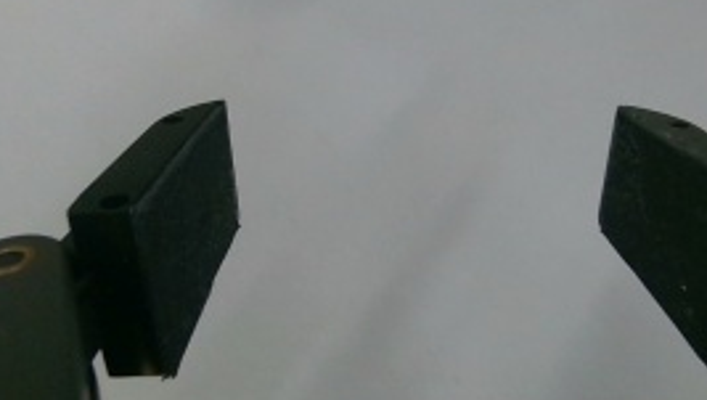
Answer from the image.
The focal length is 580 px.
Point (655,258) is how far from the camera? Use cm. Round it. 9 centimeters
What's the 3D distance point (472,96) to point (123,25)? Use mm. 144 millimeters
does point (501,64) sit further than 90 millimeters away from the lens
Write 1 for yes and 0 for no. 1
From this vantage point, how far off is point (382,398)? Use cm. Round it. 18 centimeters
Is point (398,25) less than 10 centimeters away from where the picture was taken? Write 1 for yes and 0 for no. 0
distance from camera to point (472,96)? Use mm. 207 millimeters
